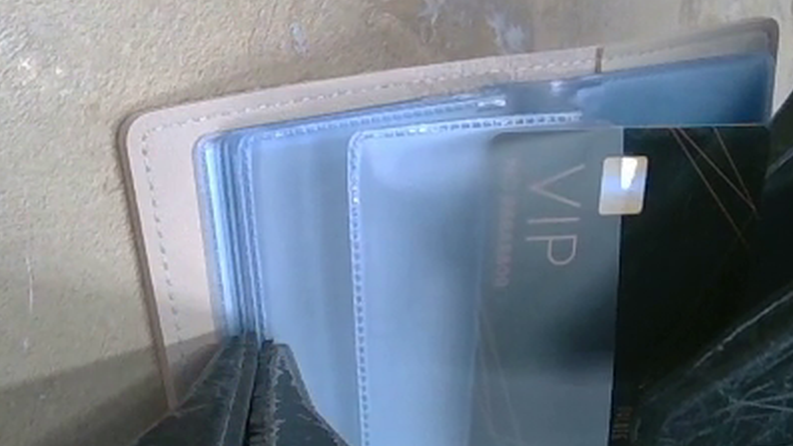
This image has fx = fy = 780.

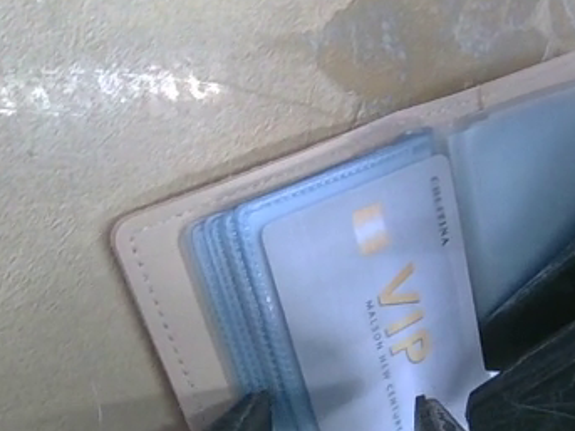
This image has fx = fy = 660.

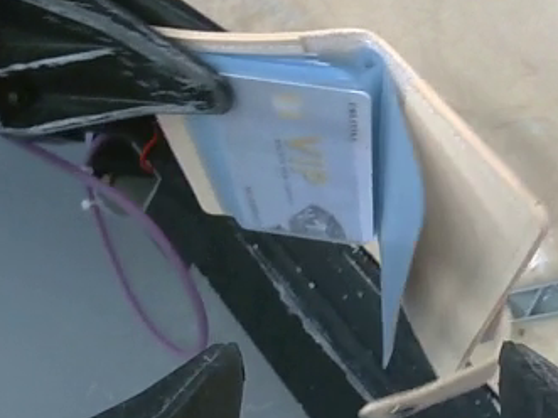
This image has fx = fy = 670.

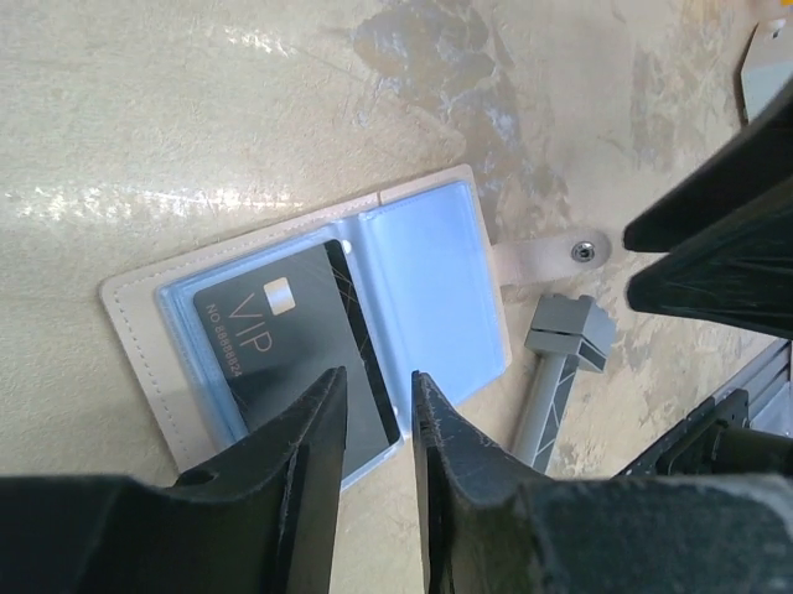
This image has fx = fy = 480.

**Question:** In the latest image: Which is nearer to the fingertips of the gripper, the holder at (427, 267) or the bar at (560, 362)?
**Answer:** The fingertips lie closer to one of the holder at (427, 267) and the bar at (560, 362): the holder.

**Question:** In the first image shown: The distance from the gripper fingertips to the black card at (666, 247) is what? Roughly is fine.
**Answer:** The black card at (666, 247) is located 0.08 m from the end effector's fingertips.

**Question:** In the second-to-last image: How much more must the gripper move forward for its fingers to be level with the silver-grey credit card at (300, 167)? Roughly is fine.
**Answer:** The gripper's remaining advance to be level with the silver-grey credit card at (300, 167) is 0.10 m.

